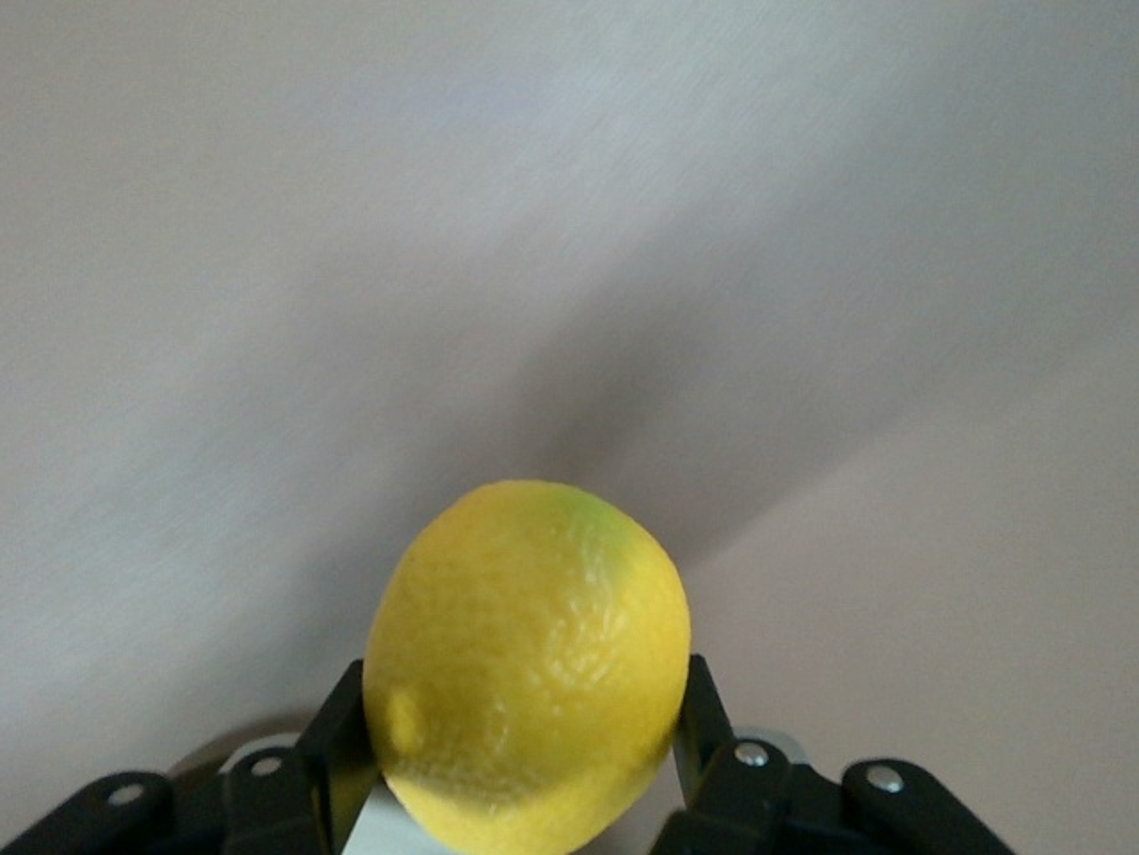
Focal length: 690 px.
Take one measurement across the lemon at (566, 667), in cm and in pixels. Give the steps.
True size ~ 6.1 cm
Opposite edges: (365, 667), (686, 667)
Size in pixels = 686 - 365 = 321 px
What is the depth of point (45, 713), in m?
0.235
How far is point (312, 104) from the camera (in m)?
0.187
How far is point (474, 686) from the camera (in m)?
0.117
